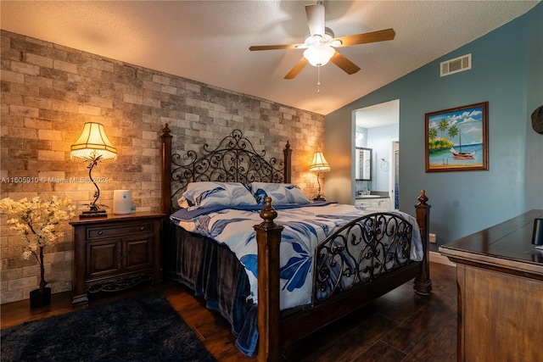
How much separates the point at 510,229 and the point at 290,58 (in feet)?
8.97

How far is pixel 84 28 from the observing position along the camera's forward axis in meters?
2.30

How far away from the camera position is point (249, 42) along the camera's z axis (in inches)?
108

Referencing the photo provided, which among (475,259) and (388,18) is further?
(388,18)

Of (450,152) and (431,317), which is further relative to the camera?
(450,152)

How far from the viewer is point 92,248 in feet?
7.39

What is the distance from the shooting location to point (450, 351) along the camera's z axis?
160 cm

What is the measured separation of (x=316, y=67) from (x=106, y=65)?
2508mm

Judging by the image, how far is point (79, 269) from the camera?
7.15 feet

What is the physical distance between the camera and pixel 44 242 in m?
2.15

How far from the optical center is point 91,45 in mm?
2525

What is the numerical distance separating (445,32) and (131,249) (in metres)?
4.30

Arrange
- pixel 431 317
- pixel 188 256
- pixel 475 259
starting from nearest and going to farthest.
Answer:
pixel 475 259 < pixel 431 317 < pixel 188 256

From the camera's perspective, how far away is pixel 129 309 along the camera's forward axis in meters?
2.09

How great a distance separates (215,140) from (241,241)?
2.30 metres

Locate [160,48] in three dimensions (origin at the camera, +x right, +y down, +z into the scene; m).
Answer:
(-1.19, -1.42, 2.68)

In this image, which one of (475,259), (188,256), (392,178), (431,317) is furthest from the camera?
(392,178)

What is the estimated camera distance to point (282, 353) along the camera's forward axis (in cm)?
160

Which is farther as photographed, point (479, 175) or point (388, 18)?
point (479, 175)

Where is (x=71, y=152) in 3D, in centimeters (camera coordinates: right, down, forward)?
(-191, -28, 238)

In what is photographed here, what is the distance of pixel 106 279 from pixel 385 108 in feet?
15.9

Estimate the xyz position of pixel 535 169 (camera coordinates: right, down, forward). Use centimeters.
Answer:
(292, -13, 276)

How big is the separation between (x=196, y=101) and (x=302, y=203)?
6.56 feet
